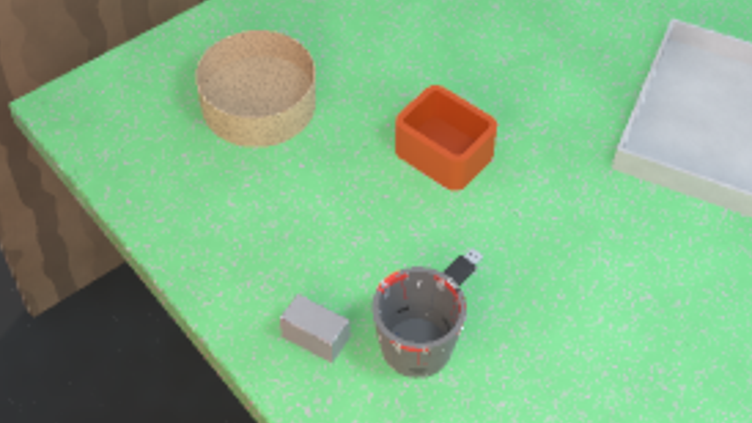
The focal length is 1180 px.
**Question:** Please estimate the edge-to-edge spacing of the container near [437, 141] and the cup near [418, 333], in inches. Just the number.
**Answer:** 5

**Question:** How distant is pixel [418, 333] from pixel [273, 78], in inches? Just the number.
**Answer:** 11

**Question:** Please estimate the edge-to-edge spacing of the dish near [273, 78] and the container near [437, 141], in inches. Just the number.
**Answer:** 3

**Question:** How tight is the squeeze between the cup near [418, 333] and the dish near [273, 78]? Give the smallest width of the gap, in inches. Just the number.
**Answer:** 8

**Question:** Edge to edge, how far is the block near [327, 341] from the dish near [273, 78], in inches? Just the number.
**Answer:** 7

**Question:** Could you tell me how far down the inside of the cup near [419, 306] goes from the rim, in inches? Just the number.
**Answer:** 2

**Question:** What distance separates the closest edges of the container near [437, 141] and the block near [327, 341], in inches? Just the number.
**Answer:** 6

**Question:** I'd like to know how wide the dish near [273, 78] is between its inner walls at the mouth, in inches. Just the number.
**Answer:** 4

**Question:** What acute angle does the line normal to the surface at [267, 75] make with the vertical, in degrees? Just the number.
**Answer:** 0

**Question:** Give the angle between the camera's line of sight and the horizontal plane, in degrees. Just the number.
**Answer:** 54

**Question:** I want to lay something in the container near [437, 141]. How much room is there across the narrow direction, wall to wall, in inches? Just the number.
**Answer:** 2

